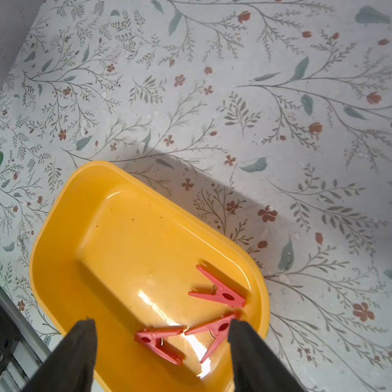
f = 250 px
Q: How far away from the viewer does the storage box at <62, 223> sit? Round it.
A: The camera is separated from the storage box at <62, 223> by 11 inches.
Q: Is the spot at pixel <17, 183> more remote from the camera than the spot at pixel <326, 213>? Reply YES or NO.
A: YES
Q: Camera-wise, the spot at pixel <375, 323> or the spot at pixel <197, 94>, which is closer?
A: Of the spot at pixel <375, 323> and the spot at pixel <197, 94>, the shallower in depth is the spot at pixel <375, 323>.
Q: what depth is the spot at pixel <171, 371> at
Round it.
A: The picture puts the spot at pixel <171, 371> at a depth of 10 inches.
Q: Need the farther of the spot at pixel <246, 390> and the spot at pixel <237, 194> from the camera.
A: Seen from the camera, of the spot at pixel <246, 390> and the spot at pixel <237, 194> the further one is the spot at pixel <237, 194>.
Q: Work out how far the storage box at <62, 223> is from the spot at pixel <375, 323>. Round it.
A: The distance separating the storage box at <62, 223> and the spot at pixel <375, 323> is roughly 13 inches.
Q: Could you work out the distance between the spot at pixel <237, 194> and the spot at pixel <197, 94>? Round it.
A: Measured point to point, the spot at pixel <237, 194> and the spot at pixel <197, 94> are 5 inches apart.
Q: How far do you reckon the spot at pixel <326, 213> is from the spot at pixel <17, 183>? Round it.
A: A string stretched from the spot at pixel <326, 213> to the spot at pixel <17, 183> would measure 18 inches.
